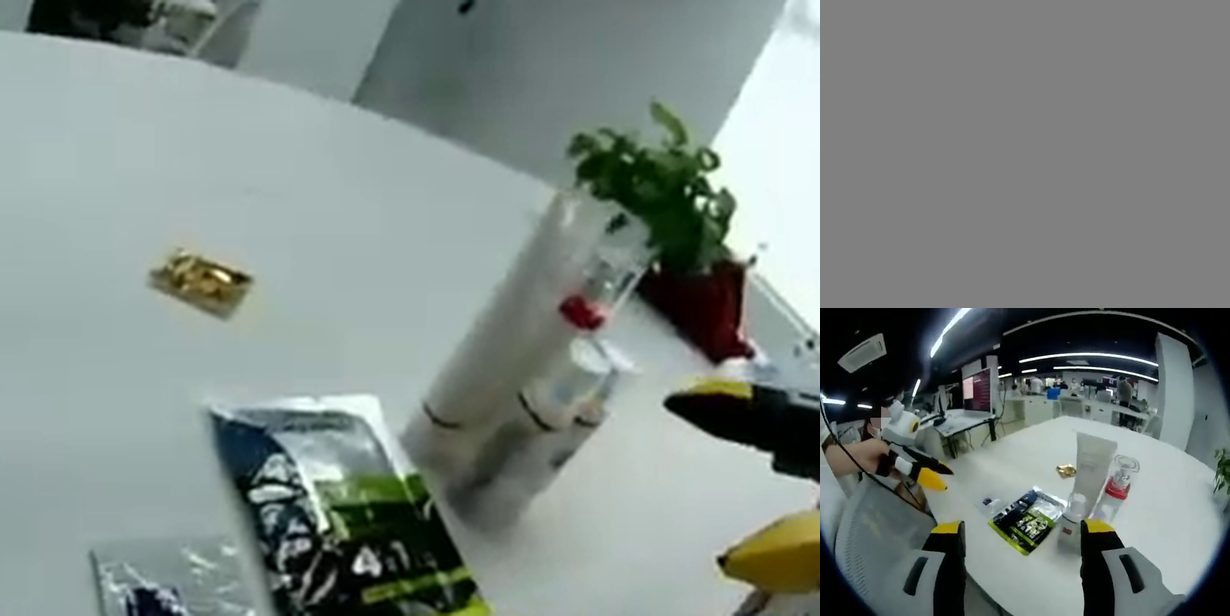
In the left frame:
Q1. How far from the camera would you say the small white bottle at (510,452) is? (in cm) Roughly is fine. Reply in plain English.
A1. It's 31 cm away.

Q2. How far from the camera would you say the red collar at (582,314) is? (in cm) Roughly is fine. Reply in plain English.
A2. It's 34 cm away.

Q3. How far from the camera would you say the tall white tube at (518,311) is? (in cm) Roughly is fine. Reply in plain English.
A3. It's 31 cm away.

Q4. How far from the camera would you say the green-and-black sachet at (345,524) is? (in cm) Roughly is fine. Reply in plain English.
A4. It's 28 cm away.

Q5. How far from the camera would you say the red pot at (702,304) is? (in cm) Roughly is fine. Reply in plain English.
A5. It's 107 cm away.

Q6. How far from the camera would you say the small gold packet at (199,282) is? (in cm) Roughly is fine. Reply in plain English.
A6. It's 39 cm away.

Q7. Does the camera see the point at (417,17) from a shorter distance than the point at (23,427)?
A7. nope

